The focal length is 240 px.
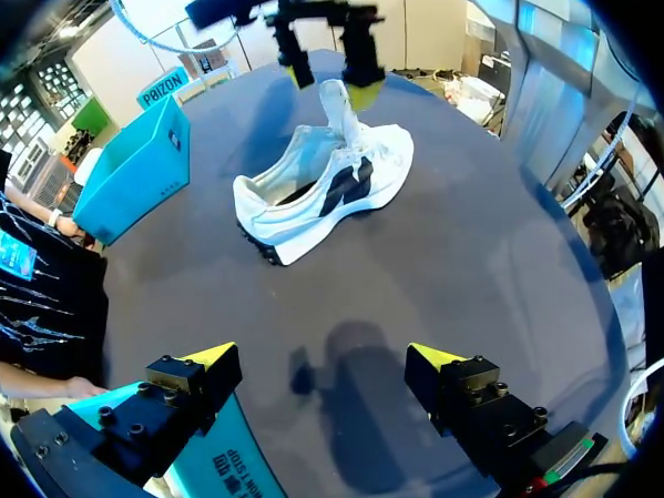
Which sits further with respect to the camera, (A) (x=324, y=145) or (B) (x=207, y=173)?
(B) (x=207, y=173)

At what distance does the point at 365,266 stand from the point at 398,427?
0.20 metres

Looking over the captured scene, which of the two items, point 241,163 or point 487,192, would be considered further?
point 241,163

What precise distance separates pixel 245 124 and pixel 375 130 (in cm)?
36.9

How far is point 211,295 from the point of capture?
29.9 cm

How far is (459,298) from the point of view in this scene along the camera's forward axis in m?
0.26

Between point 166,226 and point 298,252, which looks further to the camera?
point 166,226

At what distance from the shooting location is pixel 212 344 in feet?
0.87

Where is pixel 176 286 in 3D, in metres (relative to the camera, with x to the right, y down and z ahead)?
(-0.249, 0.059, 0.314)

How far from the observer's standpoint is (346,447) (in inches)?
7.55

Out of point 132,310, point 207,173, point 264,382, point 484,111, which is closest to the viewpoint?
point 264,382

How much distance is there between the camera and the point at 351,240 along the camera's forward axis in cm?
31.1

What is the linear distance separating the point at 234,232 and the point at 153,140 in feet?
0.83

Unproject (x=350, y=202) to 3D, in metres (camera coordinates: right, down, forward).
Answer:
(0.024, -0.059, 0.293)

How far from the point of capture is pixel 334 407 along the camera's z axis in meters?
0.22

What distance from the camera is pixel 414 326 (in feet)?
0.82

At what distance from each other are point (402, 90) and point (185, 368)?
0.68m

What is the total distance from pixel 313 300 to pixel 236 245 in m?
0.15

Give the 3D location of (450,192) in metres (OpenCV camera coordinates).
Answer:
(0.187, -0.090, 0.329)

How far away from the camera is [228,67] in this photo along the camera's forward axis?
47.69 inches

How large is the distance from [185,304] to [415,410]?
0.34 metres

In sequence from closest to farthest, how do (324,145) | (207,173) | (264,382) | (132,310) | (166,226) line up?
(264,382) → (324,145) → (132,310) → (166,226) → (207,173)

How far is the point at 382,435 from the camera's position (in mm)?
194
